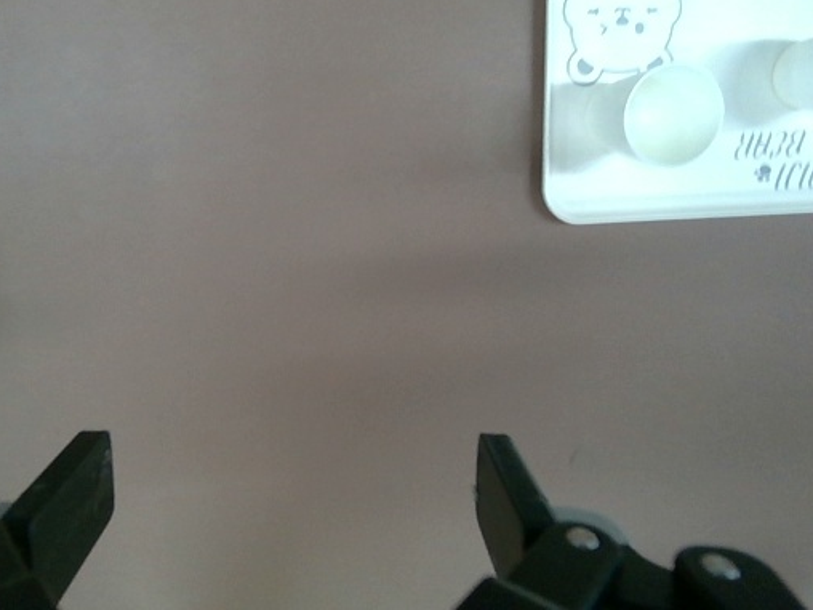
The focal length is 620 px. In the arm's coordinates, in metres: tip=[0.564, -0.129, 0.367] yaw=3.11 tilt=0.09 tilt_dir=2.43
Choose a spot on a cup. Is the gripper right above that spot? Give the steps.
Cup: pixel (660, 117)
Going straight down, the gripper lands at: (290, 243)
Offset right in the picture: about 0.287 m
Offset up in the picture: about 0.098 m
Picture right, in the arm's axes = (cos(yaw), sin(yaw)) = (cos(3.11), sin(3.11)) = (-1.000, 0.032)
Picture up, in the arm's axes = (-sin(yaw), cos(yaw)) = (-0.032, -1.000)
Move = offset right * picture right + offset up * picture up = 0.287 * (-1.000, 0.032) + 0.098 * (-0.032, -1.000) = (-0.290, -0.089) m
Goal = tip + move = (0.564, -0.129) + (-0.290, -0.089) = (0.274, -0.218) m
Length of the move = sqrt((-0.290)^2 + (-0.089)^2) = 0.303 m
Lined up (within 0.02 m)? 0.303 >= 0.02, so no
